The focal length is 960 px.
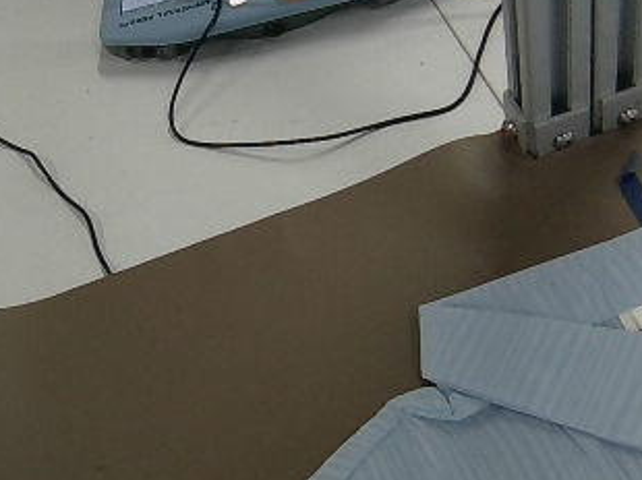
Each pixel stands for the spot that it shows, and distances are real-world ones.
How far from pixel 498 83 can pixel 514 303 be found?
0.947 ft

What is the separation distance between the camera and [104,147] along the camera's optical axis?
2.466ft

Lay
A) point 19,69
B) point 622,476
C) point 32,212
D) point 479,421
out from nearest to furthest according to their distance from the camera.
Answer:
1. point 622,476
2. point 479,421
3. point 32,212
4. point 19,69

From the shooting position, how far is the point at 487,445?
16.09 inches

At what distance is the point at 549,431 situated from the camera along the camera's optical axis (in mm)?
408

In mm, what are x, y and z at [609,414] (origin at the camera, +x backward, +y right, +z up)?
(-406, 116, -72)

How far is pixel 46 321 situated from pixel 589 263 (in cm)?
27.4

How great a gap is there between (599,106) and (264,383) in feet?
0.689

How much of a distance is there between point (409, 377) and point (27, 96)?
0.517m

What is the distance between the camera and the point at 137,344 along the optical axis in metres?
0.480

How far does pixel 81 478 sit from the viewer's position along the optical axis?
1.428ft

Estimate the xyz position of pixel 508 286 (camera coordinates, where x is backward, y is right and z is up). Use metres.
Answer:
(-0.457, 0.085, -0.022)

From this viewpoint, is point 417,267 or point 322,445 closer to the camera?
point 322,445

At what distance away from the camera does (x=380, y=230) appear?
496 millimetres

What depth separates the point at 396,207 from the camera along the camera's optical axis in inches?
19.79

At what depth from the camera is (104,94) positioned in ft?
2.612

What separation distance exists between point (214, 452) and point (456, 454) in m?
0.107

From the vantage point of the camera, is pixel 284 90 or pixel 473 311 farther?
pixel 284 90

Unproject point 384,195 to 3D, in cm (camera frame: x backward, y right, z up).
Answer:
(-50.9, 3.2, 2.3)

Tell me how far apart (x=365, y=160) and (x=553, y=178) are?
0.689 ft

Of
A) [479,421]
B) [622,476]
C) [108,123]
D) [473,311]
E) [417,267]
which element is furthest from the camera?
[108,123]

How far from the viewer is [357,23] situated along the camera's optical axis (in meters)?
0.779

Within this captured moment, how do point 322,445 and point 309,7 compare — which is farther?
point 309,7
